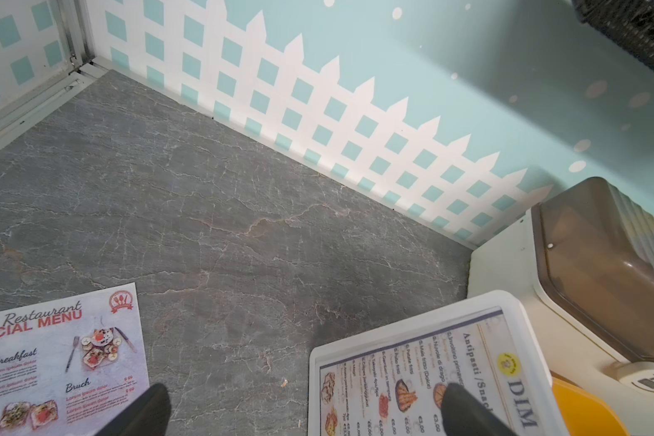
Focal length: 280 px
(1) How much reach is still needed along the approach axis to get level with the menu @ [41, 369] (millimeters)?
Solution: 106mm.
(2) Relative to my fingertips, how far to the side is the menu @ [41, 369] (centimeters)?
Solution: It's 22.4cm left.
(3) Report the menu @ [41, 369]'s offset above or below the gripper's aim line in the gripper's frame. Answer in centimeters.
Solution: Go 11.3cm down.
